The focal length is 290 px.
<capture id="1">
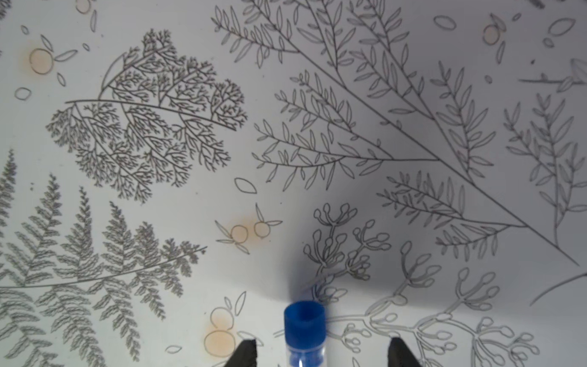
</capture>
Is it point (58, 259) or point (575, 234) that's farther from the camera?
point (58, 259)
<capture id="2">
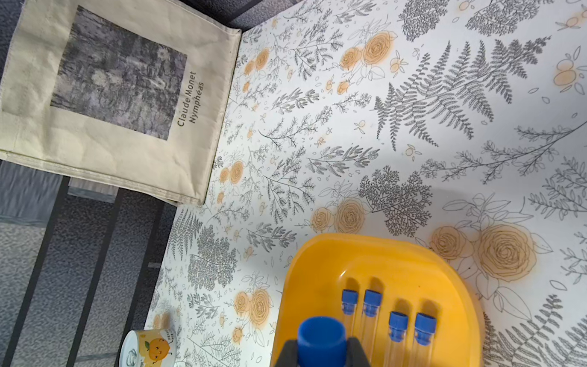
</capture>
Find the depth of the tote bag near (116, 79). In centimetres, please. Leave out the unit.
51.9
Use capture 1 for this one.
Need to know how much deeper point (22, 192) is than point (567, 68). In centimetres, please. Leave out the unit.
2.9
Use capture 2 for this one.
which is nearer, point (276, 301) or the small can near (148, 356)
point (276, 301)
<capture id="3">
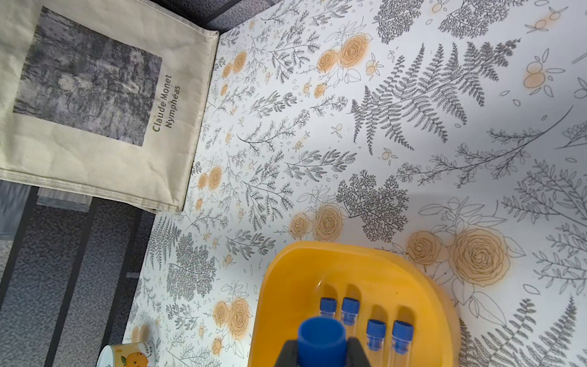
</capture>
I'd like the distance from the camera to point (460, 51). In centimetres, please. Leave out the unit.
25.0
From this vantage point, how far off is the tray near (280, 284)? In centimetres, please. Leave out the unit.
26.2
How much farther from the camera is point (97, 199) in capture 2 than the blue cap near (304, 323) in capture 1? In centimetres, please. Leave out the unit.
52.7
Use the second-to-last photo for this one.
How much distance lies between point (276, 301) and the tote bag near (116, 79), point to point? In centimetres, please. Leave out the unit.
44.2
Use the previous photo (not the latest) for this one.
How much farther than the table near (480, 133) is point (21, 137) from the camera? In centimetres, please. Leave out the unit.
23.2
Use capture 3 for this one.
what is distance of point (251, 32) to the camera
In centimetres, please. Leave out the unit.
53.2
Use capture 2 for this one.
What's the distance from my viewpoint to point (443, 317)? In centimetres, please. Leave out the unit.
21.7
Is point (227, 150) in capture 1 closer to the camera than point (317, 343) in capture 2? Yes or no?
No
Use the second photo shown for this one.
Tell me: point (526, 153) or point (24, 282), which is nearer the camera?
point (526, 153)
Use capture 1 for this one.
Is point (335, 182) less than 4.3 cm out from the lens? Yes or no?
No
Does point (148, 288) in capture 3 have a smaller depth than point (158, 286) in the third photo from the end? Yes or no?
No
